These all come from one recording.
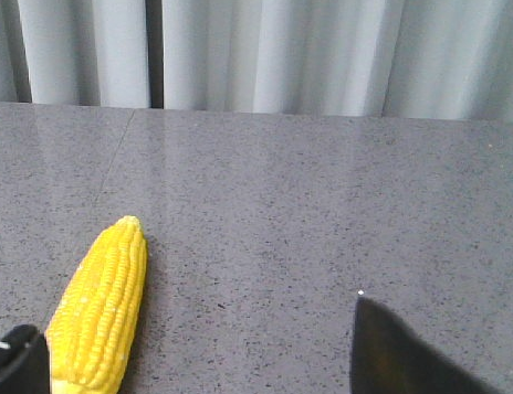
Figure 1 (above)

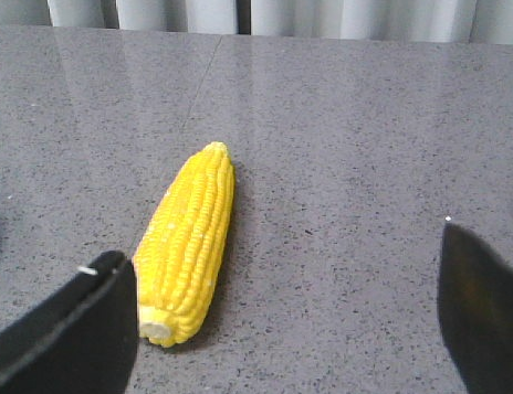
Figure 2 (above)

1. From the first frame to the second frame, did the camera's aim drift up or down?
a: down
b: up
a
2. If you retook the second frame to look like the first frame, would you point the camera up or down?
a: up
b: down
a
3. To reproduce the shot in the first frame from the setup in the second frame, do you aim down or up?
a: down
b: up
b
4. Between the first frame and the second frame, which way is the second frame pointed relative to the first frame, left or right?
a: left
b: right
a
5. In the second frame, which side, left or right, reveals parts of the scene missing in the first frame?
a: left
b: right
a
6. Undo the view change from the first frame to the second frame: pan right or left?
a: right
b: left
a
